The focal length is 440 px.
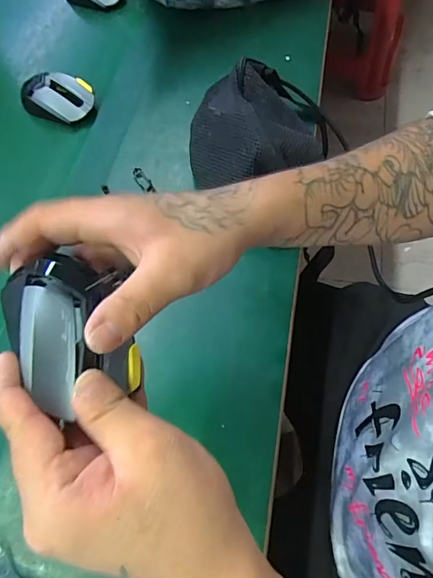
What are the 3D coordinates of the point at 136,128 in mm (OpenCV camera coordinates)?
(-106, -213, 579)

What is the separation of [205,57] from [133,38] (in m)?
0.125

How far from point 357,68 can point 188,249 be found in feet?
4.700

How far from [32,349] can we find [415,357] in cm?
28.2

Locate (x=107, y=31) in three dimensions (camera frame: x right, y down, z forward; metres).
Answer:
(-0.176, -0.417, 0.705)

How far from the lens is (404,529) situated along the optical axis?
12.03 inches

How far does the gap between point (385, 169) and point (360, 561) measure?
0.332 meters

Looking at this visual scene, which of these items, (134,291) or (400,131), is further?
(400,131)

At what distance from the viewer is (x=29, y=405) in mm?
208

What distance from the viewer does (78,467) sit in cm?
19.4

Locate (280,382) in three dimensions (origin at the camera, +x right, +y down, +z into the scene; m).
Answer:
(0.064, 0.093, 0.437)

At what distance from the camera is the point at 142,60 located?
0.646m

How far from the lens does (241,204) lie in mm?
269

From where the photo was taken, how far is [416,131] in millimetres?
343

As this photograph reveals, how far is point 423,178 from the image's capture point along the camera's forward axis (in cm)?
33.1

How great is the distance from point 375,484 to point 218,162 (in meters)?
0.357

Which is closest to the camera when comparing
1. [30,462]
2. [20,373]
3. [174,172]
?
[30,462]

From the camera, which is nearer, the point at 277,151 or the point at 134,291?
the point at 134,291

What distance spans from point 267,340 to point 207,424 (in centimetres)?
10.3

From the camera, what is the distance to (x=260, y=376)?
437 mm

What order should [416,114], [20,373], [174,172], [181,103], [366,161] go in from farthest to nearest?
[416,114] → [181,103] → [174,172] → [366,161] → [20,373]

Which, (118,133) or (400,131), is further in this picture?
(118,133)

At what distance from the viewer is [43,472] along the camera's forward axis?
18.6 cm
